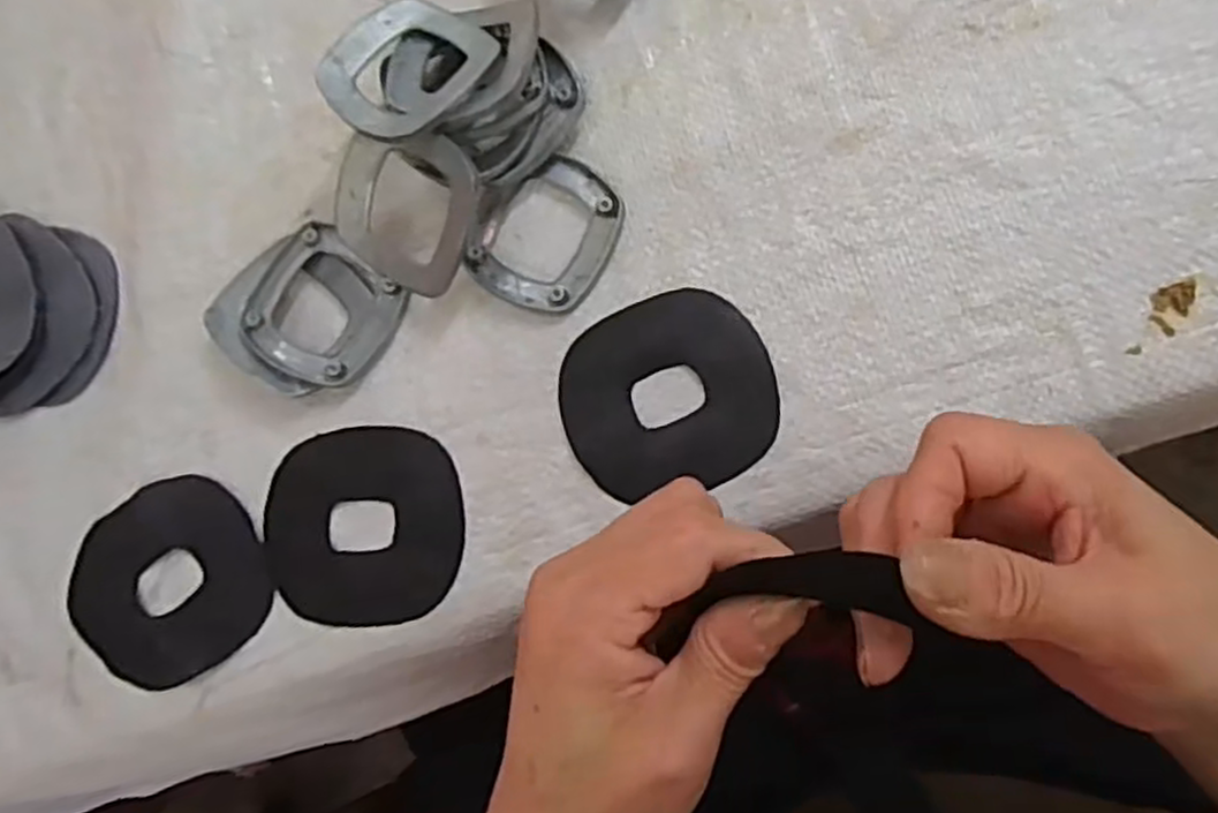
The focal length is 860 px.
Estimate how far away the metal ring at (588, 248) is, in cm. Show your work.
Opposite edges: (594, 171), (504, 300)
Actual size ≈ 6.3 cm
Size in the image = sqrt((594 - 504)^2 + (300 - 171)^2) = 157 px
Depth = focal length * actual size / size in the image = 860 * 6.3 / 157 = 34.5 cm
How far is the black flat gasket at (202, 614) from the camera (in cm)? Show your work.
Opposite edges: (84, 640), (250, 518)
Actual size ≈ 8.4 cm
Size in the image = sqrt((250 - 84)^2 + (640 - 518)^2) = 206 px
Depth = focal length * actual size / size in the image = 860 * 8.4 / 206 = 35.1 cm
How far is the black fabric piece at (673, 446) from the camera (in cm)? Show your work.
Opposite edges: (557, 396), (779, 396)
Actual size ≈ 8.6 cm
Size in the image = 779 - 557 = 222 px
Depth = focal length * actual size / size in the image = 860 * 8.6 / 222 = 33.3 cm
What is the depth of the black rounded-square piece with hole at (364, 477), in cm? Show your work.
Opposite edges: (263, 526), (465, 526)
Actual size ≈ 8.0 cm
Size in the image = 465 - 263 = 202 px
Depth = focal length * actual size / size in the image = 860 * 8.0 / 202 = 34.1 cm
